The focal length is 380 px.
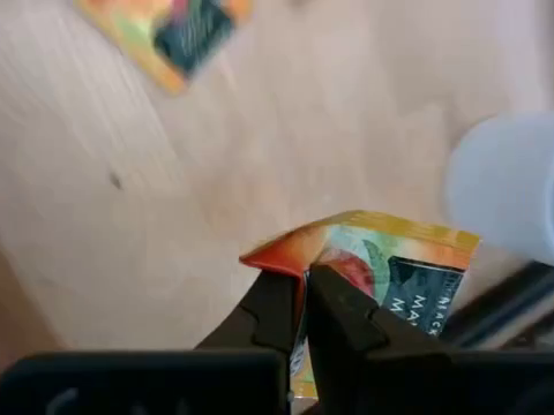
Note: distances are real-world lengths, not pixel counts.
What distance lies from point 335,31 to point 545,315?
0.278 metres

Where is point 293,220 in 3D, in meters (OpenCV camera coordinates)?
(0.010, 0.008, 0.233)

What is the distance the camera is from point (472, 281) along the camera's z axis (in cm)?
28.9

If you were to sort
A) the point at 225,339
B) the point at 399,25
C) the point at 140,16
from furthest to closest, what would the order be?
the point at 399,25 → the point at 140,16 → the point at 225,339

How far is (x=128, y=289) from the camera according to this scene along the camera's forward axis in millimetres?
204

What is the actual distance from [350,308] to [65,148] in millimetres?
173

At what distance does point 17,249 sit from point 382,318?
19.0 centimetres

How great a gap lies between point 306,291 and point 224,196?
0.135 metres

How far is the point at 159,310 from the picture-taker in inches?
8.33

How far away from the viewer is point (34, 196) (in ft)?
0.598

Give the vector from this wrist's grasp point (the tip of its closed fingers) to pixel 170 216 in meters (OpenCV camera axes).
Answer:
(-0.066, -0.014, 0.097)

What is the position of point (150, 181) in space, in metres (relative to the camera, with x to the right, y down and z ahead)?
(-0.069, -0.014, 0.201)

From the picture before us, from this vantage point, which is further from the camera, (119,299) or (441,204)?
(441,204)

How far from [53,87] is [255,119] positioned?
0.346ft

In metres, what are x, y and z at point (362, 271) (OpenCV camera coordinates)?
(0.024, 0.018, 0.107)

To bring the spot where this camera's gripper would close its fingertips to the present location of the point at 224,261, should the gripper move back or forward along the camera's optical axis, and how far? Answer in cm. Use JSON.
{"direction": "forward", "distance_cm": 11.2}

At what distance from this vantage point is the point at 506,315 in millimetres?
287

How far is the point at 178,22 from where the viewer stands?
192mm

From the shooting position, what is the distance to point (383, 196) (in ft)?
0.829

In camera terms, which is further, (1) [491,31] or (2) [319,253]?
(1) [491,31]

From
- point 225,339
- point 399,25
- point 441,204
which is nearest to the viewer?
point 225,339

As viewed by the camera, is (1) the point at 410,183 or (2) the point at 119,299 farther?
(1) the point at 410,183

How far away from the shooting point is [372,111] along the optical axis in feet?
0.790

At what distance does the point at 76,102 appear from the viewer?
183mm

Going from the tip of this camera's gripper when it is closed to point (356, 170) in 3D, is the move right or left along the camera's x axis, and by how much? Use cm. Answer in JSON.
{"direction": "right", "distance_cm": 4.5}

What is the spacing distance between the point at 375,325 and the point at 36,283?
0.619 feet

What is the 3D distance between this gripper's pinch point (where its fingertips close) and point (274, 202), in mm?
119
